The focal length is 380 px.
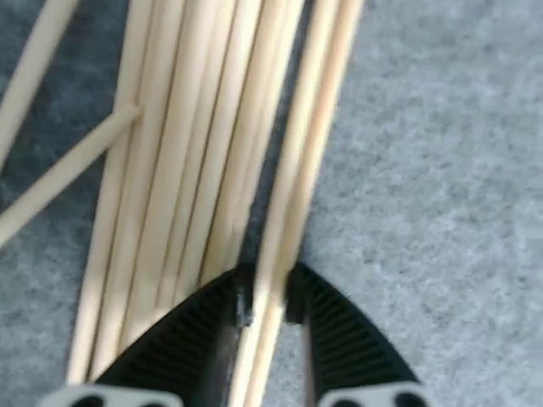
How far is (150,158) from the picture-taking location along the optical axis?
0.372ft

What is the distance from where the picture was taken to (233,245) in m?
0.124

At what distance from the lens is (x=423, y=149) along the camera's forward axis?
11.3 cm

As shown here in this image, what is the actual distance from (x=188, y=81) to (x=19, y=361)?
11.7 centimetres

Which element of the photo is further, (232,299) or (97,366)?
(97,366)

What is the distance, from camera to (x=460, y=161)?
0.114m

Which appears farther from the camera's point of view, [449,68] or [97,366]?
[97,366]

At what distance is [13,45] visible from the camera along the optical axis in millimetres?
99

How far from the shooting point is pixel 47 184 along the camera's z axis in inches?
4.27

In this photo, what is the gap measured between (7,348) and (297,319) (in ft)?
0.345

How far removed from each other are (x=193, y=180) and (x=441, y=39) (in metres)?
0.080

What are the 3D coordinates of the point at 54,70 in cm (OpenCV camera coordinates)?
(-6.3, -3.7, 10.6)

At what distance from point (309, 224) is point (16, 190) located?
8.9 cm

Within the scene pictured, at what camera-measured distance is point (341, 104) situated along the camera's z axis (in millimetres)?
110

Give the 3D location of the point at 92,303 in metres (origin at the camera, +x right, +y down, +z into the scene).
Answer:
(-0.063, 0.033, 0.127)

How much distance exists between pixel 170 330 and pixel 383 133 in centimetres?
7.9

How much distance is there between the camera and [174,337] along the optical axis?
91mm

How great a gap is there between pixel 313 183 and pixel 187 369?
61mm

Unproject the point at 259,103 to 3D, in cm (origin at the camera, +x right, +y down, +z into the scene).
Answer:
(-0.7, -2.9, 11.0)

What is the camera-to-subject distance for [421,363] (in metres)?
0.137

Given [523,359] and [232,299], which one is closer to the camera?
[232,299]
